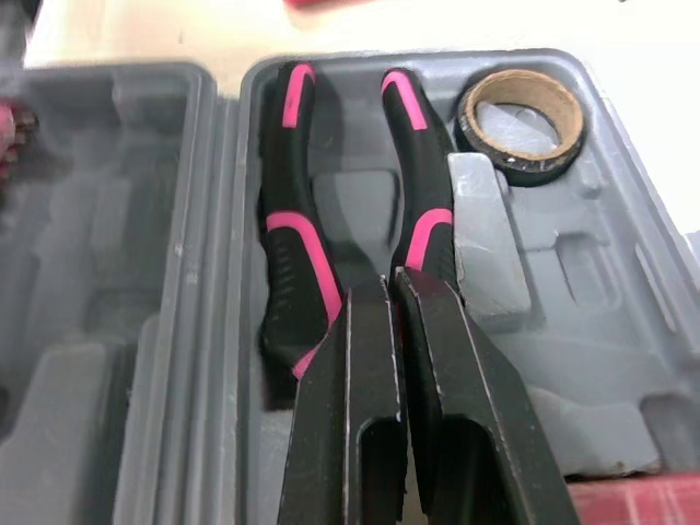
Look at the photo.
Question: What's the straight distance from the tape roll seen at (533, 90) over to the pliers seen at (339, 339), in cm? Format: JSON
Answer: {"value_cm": 11.7}

